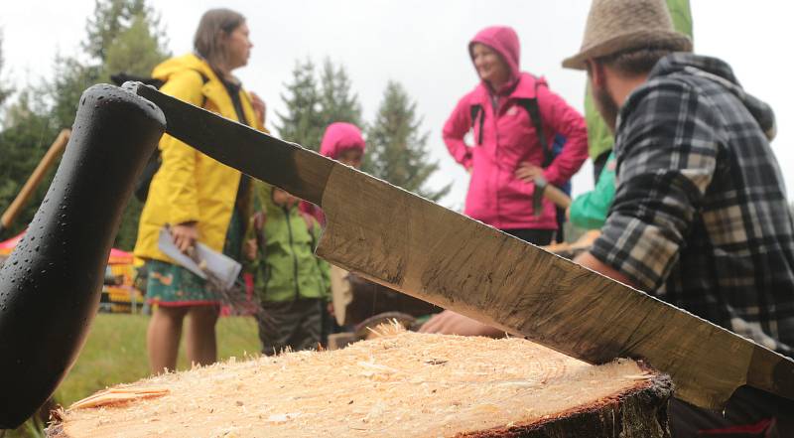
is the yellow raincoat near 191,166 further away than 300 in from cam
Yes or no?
No.

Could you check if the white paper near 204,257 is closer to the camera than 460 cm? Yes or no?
Yes.

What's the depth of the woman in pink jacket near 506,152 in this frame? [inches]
The depth is 182.5 in.

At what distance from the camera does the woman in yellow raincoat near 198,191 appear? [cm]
Somewhere near 370.8 cm.

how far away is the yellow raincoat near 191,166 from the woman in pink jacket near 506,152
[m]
It's about 1.591 m.

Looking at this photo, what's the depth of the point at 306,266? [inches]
Estimated at 184.3 in.

